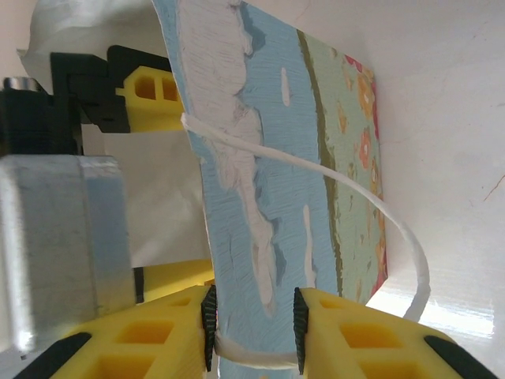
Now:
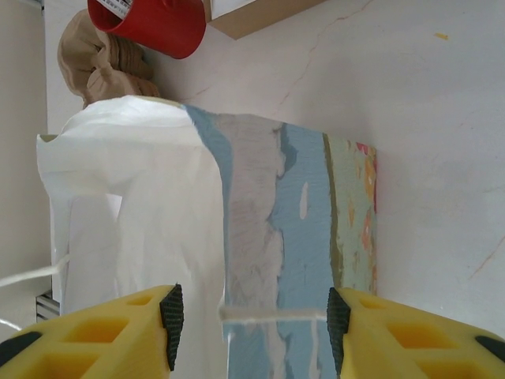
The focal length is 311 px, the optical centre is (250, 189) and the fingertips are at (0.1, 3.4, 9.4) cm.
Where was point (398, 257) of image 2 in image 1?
[405, 186]
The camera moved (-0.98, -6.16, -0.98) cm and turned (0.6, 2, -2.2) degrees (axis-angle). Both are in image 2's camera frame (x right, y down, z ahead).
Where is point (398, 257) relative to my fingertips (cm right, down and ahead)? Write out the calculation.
Same point in image 1: (405, 186)
Lens distortion: small
Corrected for the turn = (405, 186) rotated by (-0.6, -2, 2.2) degrees = (392, 195)
Disparity in y = 195 − 257 = -62 px
Pixels from centre = 195 − 189 = 6 px
Depth = (focal length × move down − pixels from centre × move ahead) / disparity = (311 × (-6.16) − 6 × (-0.98)) / (-62) = (-1915.76 − (-5.88)) / (-62) = -1909.88 / (-62) = 30.8 cm
Right of the camera = (x − centre x) × depth / focal length = (398 − 250) × 30.8 / 311 = 14.7 cm
Down from the camera = (y − centre y) × depth / focal length = (257 − 189) × 30.8 / 311 = 6.7 cm
Offset = (right, down, depth) − fingertips = (14.7, 6.7, 30.8) − (0.1, 3.4, 9.4) = (14.6, 3.3, 21.4) cm
Between the fingers? no
